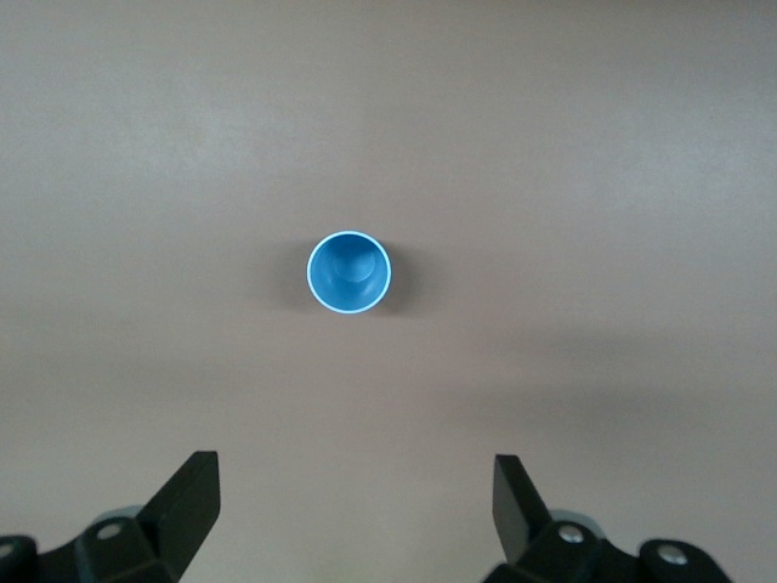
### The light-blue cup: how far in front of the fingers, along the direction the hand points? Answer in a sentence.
Along the gripper's pointing direction, the light-blue cup lies ahead of the fingertips by 39.2 cm.

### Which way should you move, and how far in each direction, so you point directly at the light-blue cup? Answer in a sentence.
To center the light-blue cup on the tool axis, the gripper moves 3.5 cm to the left and 4.6 cm up.

